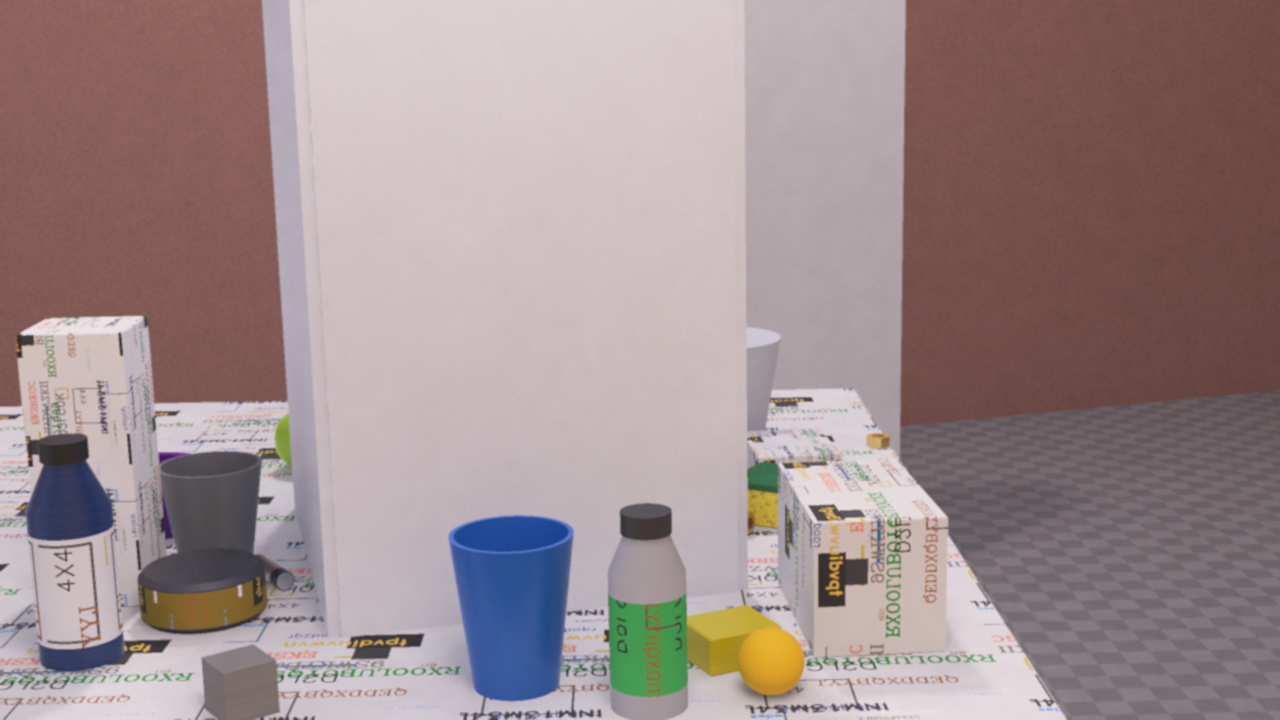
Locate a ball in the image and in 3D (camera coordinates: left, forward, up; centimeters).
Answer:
(771, 661), at (-7.7, 96.0, -17.6)

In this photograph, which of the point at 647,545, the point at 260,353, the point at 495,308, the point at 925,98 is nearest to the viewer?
the point at 647,545

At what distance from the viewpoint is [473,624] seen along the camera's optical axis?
38.28 inches

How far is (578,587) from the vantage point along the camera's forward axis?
1124 millimetres

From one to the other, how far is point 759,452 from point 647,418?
325 millimetres

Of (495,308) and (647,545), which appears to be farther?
(495,308)

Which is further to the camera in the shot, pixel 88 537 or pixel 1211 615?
pixel 1211 615

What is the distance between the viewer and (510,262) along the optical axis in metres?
1.07

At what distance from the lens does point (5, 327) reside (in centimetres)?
387.2

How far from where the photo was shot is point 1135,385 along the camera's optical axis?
481.5 cm

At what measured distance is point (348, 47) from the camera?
1.01 meters

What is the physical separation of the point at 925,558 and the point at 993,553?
2569 millimetres

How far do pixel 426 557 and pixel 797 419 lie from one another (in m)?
0.64

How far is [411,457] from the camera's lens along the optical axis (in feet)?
3.53

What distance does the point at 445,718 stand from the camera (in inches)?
37.64

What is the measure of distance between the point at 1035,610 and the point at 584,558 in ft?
7.32

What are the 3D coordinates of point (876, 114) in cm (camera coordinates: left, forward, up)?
(-44.5, 309.3, 46.2)

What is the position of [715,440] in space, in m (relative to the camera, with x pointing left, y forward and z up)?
(-0.052, 1.131, -0.055)

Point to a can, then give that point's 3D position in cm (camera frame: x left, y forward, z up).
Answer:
(202,591), at (29.0, 108.8, -15.3)
